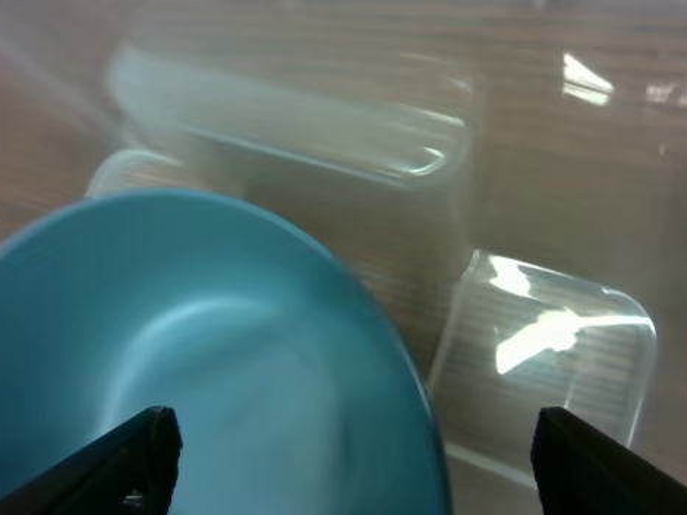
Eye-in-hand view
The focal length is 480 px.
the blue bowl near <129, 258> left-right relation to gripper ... left
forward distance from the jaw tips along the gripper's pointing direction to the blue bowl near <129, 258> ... 68 mm
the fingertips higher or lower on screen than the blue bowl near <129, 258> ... lower
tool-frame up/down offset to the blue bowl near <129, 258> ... 8 mm up
